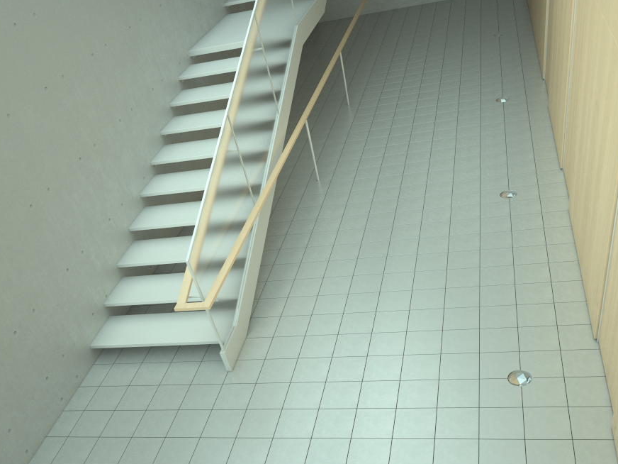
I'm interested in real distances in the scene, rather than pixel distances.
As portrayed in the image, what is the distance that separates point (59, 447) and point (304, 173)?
16.9 ft

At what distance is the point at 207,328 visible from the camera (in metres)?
5.84

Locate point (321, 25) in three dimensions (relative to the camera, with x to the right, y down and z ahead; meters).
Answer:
(0.32, -4.64, 15.99)

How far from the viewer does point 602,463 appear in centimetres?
376

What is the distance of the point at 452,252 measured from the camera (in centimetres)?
641

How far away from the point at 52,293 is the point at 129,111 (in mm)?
2585

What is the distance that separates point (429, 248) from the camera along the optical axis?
6561mm

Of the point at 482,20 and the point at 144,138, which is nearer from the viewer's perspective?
the point at 144,138

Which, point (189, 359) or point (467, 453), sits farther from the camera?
point (189, 359)

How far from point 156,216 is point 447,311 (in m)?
3.49

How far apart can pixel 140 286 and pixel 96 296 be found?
466 mm

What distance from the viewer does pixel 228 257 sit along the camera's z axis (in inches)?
217

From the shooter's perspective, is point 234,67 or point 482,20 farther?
point 482,20

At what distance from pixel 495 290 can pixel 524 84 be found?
17.5 ft

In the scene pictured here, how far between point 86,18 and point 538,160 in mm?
5232

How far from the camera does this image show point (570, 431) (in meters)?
4.05

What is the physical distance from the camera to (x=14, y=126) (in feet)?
18.4

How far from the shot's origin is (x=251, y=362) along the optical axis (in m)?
5.52

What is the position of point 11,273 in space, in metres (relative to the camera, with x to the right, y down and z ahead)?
(-2.49, 0.36, 5.24)

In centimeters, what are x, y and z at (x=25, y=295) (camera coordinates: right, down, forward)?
(-245, 55, 533)

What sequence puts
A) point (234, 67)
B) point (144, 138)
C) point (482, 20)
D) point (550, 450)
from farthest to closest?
point (482, 20) > point (234, 67) > point (144, 138) > point (550, 450)

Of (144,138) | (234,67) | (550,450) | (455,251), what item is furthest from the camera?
(234,67)

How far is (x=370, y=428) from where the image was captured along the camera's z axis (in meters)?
4.47
